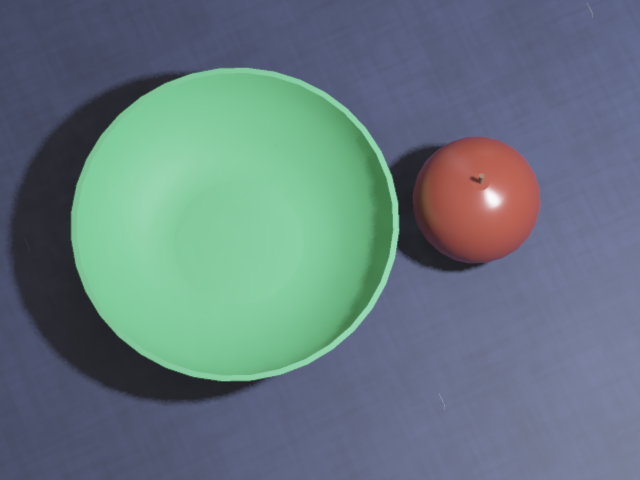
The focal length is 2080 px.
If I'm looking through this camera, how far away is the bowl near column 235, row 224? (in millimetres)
1181
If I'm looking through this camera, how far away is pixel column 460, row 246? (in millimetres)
1132
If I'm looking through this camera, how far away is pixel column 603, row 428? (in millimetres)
1150
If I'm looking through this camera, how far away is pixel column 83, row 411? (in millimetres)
1154
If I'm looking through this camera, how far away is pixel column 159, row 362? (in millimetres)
1116
